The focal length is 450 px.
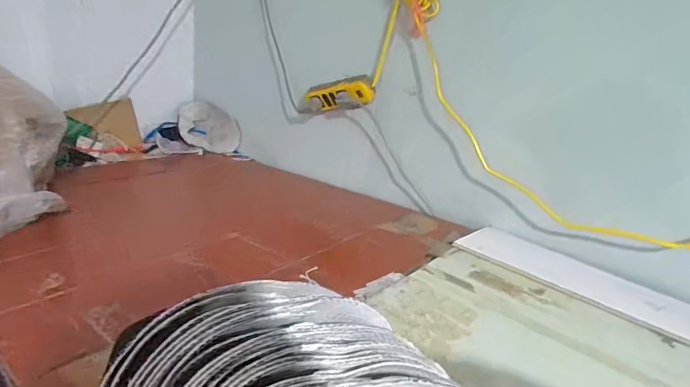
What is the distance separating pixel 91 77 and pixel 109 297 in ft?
2.738

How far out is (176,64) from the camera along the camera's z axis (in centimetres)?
134.1

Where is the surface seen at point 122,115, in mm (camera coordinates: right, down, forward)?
(-628, -220, 1262)

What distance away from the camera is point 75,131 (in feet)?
3.817

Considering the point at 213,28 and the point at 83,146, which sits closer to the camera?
the point at 83,146

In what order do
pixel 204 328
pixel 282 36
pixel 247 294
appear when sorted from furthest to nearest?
1. pixel 282 36
2. pixel 247 294
3. pixel 204 328

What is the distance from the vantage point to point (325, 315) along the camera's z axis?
40.0 centimetres

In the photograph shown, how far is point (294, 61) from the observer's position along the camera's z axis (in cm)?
116.7

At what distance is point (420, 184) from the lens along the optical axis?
1.035m

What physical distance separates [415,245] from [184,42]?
3.131ft

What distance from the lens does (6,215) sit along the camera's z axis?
0.716 metres

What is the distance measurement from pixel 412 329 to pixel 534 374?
0.518 ft

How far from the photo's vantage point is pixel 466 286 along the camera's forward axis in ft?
2.355

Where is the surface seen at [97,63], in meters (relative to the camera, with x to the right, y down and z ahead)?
(-0.662, -0.348, 1.196)

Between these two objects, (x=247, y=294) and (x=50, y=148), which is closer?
(x=247, y=294)

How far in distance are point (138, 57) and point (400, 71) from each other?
744 mm

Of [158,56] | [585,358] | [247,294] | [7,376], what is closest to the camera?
[247,294]

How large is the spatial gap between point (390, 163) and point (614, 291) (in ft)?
1.687

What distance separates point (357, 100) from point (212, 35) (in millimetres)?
582

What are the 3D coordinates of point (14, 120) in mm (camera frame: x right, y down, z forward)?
(-543, -120, 732)

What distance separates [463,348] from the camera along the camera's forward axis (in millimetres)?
585

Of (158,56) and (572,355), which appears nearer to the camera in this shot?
(572,355)

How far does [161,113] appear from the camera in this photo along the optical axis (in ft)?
4.434
